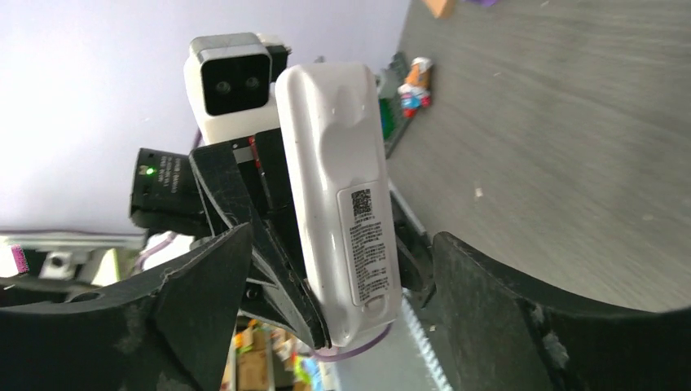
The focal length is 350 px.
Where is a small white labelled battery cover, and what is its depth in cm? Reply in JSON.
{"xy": [327, 102], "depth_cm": 14.5}
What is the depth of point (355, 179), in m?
0.15
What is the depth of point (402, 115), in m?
0.54
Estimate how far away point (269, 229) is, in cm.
18.5
